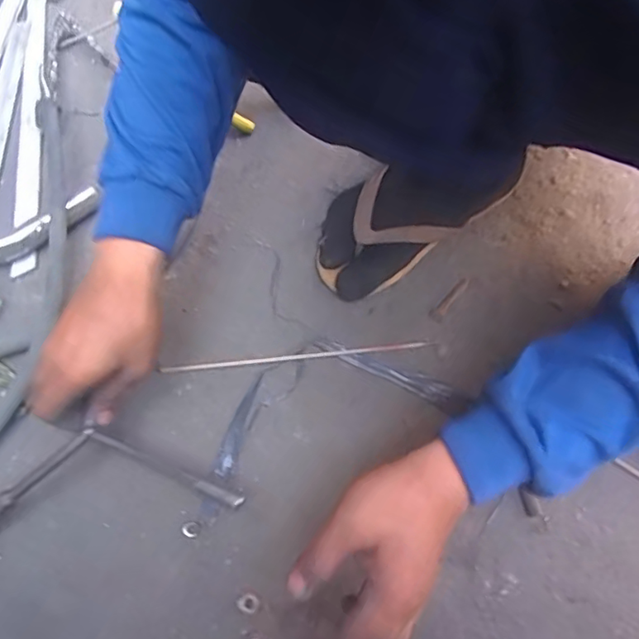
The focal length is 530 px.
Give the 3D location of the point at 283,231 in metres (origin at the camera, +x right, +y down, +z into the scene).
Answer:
(-0.040, -0.086, 0.556)

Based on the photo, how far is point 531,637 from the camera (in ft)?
1.30

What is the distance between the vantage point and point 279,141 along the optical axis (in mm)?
591

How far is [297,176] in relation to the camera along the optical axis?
0.58 meters

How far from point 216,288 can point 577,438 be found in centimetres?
32.8

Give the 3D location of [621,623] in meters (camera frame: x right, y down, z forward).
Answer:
(0.229, 0.235, 0.411)

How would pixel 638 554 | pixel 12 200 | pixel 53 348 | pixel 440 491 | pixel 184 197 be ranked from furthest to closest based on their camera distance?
1. pixel 12 200
2. pixel 638 554
3. pixel 184 197
4. pixel 53 348
5. pixel 440 491

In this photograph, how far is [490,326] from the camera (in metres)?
0.53

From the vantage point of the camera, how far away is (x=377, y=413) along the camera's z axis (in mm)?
463

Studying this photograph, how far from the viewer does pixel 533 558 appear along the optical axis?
42.8 cm

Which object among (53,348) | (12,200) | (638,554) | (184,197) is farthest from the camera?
(12,200)

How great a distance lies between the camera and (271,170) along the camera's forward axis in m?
0.58

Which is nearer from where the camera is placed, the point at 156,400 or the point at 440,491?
the point at 440,491

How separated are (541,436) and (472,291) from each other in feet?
0.82

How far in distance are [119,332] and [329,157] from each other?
1.096 ft

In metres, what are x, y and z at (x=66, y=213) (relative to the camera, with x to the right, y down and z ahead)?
(-0.241, -0.098, 0.493)

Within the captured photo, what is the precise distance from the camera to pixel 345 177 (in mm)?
591

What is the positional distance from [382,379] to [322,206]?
0.20m

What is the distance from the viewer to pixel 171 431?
43.7 centimetres

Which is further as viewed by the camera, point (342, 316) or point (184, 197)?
point (342, 316)

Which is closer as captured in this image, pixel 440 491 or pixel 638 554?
pixel 440 491

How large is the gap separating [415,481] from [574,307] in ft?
1.09

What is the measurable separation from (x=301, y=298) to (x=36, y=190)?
297 millimetres
